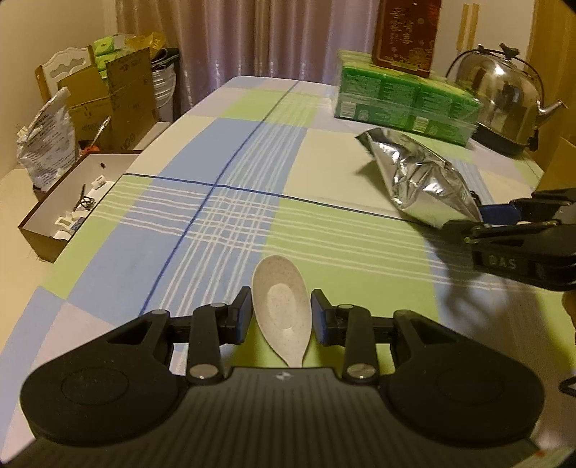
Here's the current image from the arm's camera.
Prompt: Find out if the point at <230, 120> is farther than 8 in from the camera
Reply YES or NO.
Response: YES.

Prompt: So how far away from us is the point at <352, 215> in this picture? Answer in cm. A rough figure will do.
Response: 25 cm.

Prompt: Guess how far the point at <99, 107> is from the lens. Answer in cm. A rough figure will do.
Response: 73 cm.

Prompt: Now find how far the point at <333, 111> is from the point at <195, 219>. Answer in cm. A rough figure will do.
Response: 32 cm.

